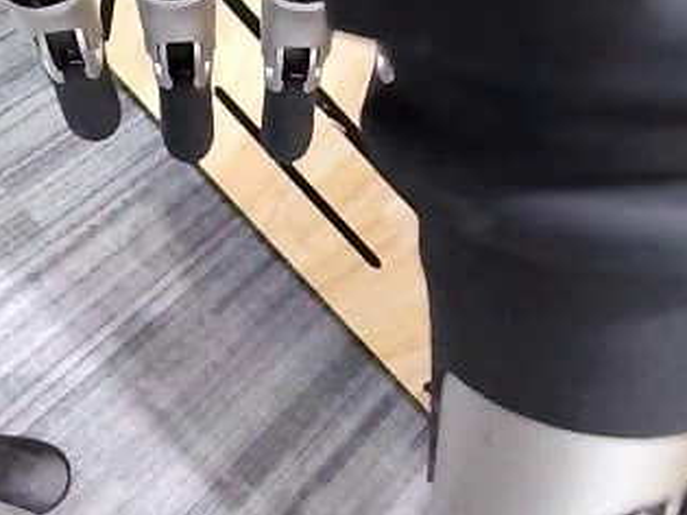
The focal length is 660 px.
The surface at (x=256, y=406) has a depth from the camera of 66.9 cm.
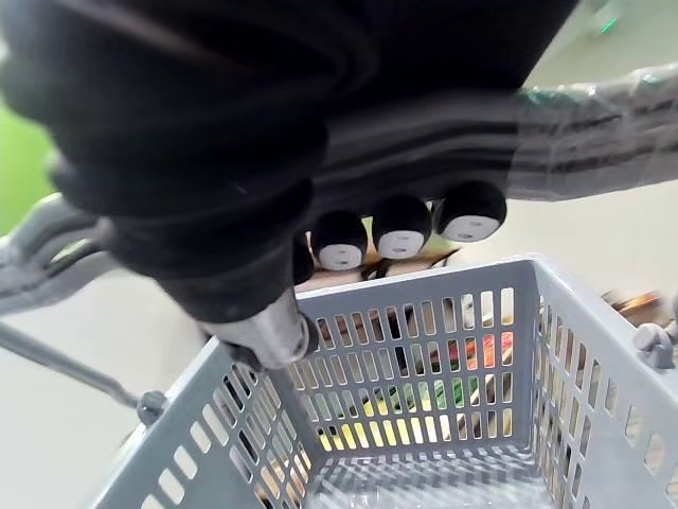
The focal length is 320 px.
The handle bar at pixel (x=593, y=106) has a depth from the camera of 8.4 cm.
